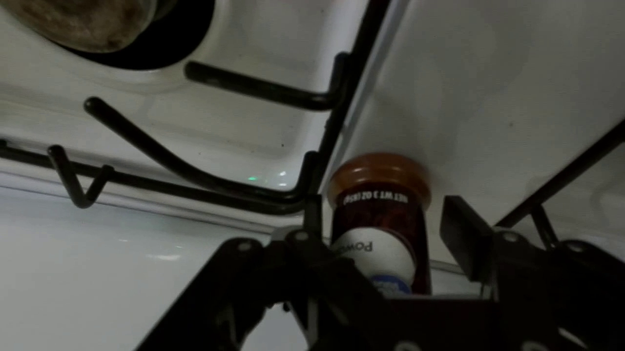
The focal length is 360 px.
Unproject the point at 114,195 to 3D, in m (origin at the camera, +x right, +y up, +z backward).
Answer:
(-0.123, -0.011, -0.219)

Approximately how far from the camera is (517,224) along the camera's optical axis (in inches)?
7.73

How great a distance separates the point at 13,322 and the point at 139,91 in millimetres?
143

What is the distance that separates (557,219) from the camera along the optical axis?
20.1 cm

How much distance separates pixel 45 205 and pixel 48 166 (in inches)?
1.16

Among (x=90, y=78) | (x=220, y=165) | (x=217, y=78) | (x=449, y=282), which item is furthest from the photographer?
(x=449, y=282)

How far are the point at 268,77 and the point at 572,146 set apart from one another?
13.4 cm

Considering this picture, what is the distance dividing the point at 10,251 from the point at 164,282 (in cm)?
8.8

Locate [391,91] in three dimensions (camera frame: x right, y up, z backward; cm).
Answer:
(2.9, 3.3, -13.7)

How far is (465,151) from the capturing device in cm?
15.7

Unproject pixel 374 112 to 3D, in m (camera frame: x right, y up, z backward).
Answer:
(0.024, 0.026, -0.144)

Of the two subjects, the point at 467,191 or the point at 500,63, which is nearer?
the point at 500,63

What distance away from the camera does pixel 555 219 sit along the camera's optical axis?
20.2 centimetres

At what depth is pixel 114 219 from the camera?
22.1 centimetres

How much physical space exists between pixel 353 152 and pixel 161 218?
135 millimetres

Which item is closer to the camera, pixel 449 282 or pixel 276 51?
pixel 276 51

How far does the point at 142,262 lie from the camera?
0.21 meters

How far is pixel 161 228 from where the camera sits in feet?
0.73

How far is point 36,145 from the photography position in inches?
8.08

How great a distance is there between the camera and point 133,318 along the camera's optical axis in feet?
0.66

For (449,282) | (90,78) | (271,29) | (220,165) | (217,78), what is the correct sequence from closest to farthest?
(217,78), (271,29), (90,78), (220,165), (449,282)

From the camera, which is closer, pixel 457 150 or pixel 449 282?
pixel 457 150

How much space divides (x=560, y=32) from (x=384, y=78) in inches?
2.25
